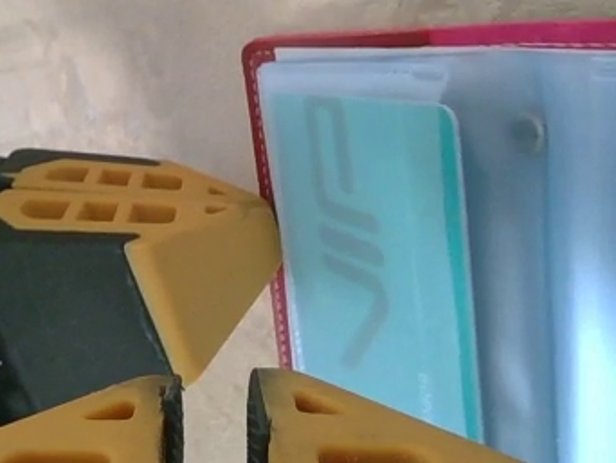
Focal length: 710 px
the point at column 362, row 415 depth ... 0.081 m
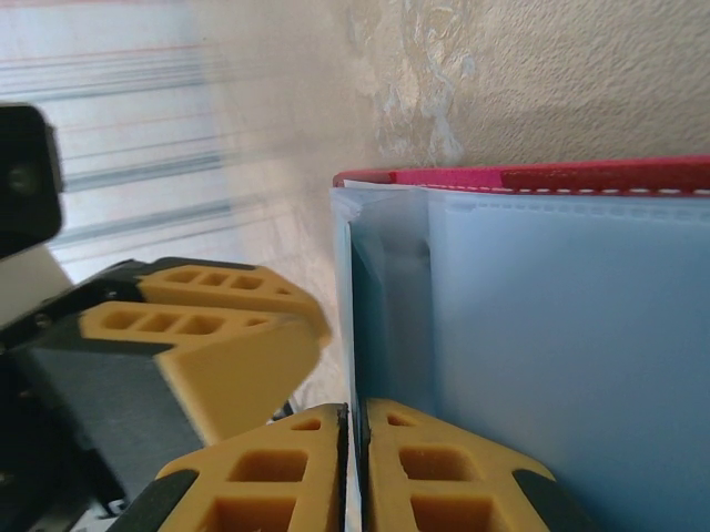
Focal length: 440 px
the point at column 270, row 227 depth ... 0.336 m
